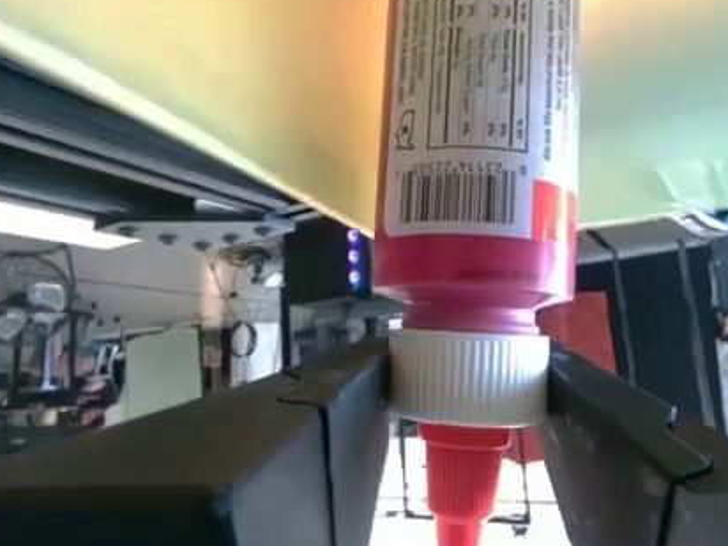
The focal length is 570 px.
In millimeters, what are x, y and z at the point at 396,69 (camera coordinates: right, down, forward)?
(6, -36, 100)

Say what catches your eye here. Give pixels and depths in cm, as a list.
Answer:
- red bottle (477, 105): 9.1 cm

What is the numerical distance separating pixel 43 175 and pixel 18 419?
17.626 ft

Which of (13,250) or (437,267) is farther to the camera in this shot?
(13,250)

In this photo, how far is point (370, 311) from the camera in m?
3.474

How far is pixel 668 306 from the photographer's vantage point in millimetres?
3906

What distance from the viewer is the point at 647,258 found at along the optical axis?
406.4 centimetres

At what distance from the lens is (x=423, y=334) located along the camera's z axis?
0.093m

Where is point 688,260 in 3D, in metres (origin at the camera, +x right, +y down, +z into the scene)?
(2.317, -0.088, 3.890)

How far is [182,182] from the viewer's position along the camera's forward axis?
8.60 inches

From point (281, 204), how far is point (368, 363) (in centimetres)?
16.5

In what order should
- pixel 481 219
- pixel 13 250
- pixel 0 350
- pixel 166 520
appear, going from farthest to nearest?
pixel 0 350 → pixel 13 250 → pixel 481 219 → pixel 166 520

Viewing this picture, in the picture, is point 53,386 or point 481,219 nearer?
point 481,219

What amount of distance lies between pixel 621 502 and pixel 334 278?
10.434 ft

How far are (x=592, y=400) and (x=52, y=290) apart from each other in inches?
177.23

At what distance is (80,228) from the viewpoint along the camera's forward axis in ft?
0.877

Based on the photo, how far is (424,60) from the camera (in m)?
0.096

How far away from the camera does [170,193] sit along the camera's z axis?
0.799ft
